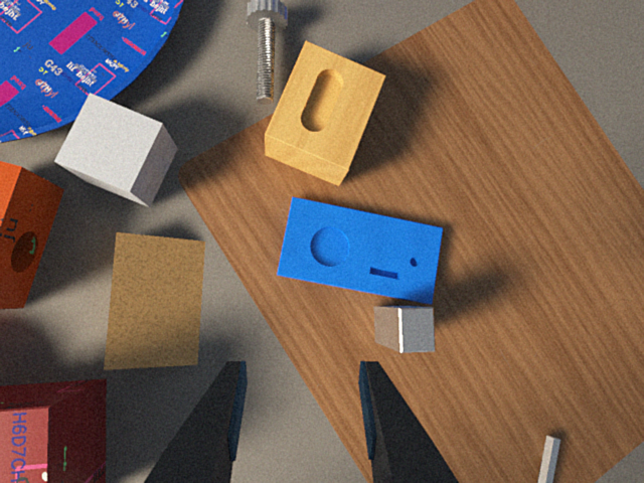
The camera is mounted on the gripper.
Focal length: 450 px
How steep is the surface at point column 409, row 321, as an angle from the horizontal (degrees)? 0
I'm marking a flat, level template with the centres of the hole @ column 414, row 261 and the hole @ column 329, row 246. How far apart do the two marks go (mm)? 59
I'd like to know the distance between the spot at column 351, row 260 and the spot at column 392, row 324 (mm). 58
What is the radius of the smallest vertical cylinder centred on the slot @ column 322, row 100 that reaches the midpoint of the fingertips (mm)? 145
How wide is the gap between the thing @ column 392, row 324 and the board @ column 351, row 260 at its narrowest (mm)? 4
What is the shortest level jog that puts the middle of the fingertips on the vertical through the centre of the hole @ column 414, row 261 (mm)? 100
